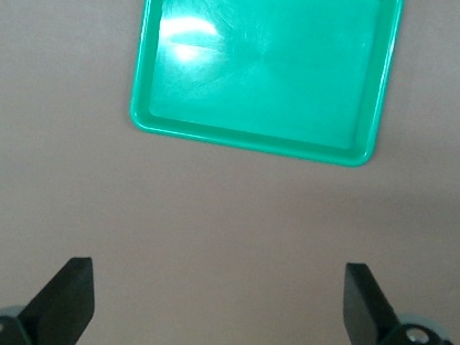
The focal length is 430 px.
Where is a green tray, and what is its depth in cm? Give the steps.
Pixel: (266, 55)
Edge pixels: (142, 34), (388, 75)
Span in pixels = sqrt((388 - 142)^2 + (75 - 34)^2) = 249 px
Actual span: about 33.5 cm
Depth = focal length * actual span / span in pixels = 430 * 33.5 / 249 = 57.9 cm
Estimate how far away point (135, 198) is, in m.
0.626
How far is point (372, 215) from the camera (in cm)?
61.8
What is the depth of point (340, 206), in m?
0.618
